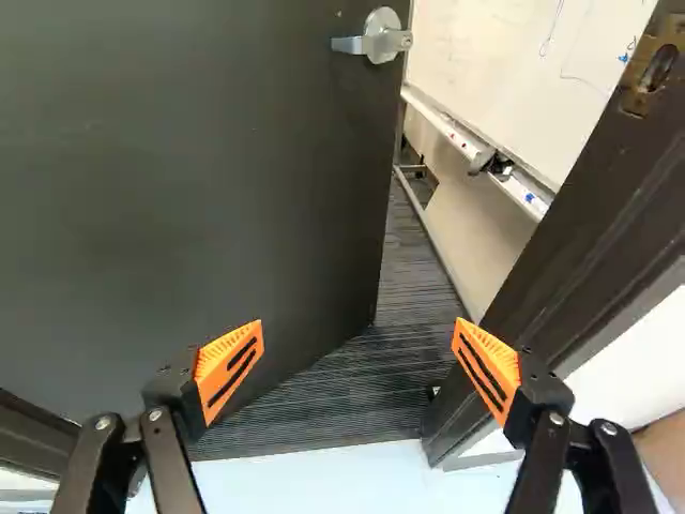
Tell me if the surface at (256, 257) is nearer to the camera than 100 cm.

yes

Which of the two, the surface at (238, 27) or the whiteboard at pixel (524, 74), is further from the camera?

the whiteboard at pixel (524, 74)

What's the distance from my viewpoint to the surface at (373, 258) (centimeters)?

85.5 cm

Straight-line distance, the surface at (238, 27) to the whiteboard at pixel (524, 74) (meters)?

0.784 m

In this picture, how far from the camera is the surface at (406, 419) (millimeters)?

886 mm

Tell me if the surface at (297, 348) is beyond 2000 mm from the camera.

no

